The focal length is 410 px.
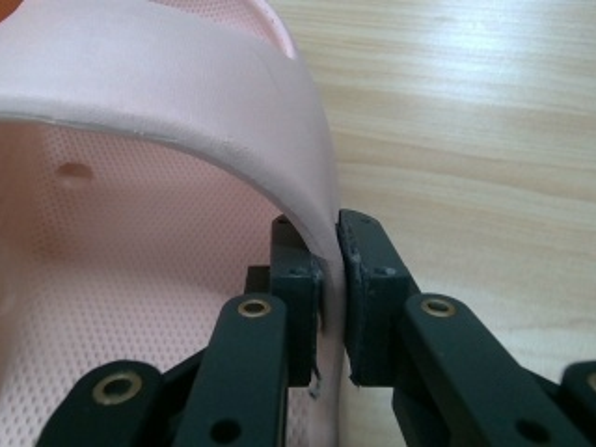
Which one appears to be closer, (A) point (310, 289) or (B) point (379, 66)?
(A) point (310, 289)

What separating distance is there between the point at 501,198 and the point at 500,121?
0.044 metres

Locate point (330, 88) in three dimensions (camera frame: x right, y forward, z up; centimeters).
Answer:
(1.8, 22.8, 7.6)

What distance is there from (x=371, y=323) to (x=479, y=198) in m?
0.133

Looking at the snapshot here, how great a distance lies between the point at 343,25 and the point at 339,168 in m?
0.106

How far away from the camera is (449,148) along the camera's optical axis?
20.2 centimetres

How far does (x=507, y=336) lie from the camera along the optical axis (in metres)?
0.161

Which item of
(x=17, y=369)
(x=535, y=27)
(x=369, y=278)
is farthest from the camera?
(x=535, y=27)

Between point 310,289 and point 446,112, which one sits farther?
point 446,112

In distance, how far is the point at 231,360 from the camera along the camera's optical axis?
59 millimetres

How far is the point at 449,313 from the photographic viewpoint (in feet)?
0.234

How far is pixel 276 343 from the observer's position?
63 mm

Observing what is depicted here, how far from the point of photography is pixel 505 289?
16.9 cm

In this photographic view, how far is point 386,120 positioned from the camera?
214mm

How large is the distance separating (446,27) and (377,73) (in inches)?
2.11

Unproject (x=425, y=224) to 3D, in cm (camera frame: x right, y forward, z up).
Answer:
(5.8, 18.5, 0.0)

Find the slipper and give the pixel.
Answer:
(127, 187)

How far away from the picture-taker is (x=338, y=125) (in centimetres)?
21.6
